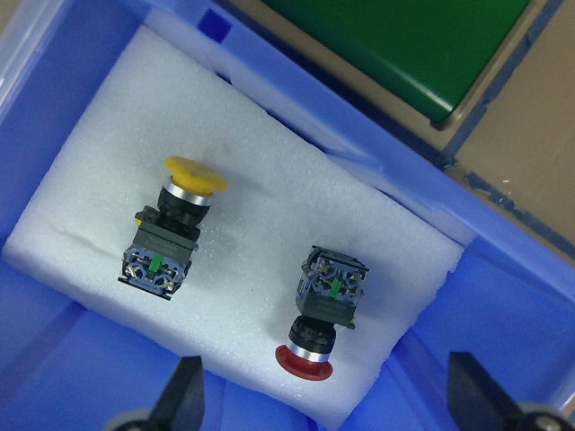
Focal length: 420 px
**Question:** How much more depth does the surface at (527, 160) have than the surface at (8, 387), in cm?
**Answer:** 11.7 centimeters

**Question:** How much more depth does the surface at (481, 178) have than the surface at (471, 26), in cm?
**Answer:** 9.2 centimeters

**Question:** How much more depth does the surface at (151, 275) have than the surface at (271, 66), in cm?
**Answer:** 9.2 centimeters

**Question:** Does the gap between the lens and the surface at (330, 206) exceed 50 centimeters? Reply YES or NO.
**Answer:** NO

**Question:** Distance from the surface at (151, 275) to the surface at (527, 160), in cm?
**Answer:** 27.8 centimeters

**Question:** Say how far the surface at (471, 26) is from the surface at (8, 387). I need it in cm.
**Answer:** 29.0 centimeters

